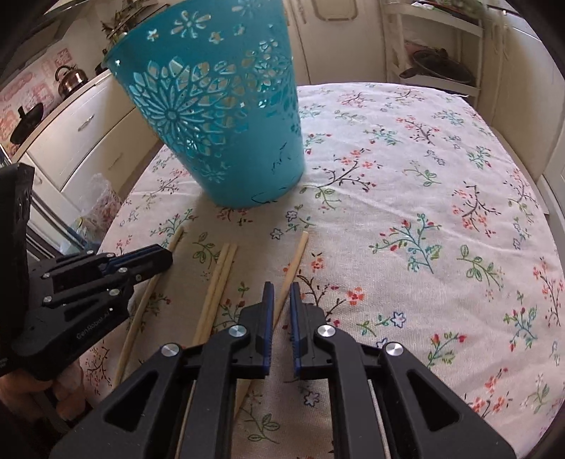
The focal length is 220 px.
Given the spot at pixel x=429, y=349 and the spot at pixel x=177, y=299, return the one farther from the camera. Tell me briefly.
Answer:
The spot at pixel x=177, y=299 is more distant.
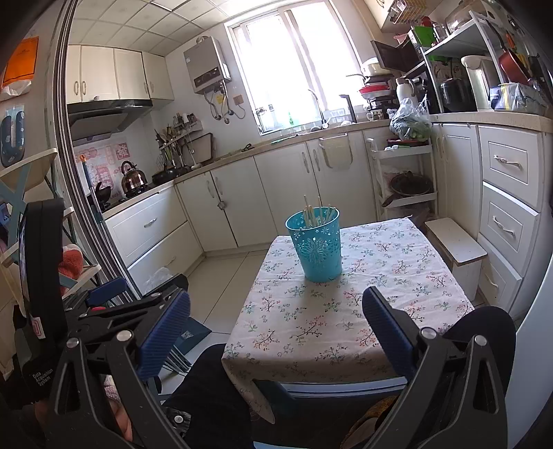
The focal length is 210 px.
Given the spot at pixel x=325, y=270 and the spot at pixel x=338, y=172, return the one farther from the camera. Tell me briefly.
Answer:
The spot at pixel x=338, y=172 is more distant.
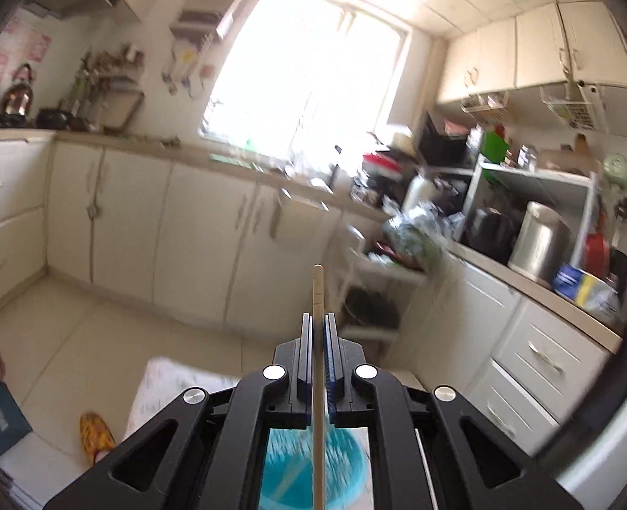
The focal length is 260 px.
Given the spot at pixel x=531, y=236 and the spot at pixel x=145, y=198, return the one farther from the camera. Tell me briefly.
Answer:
The spot at pixel x=145, y=198 is more distant.
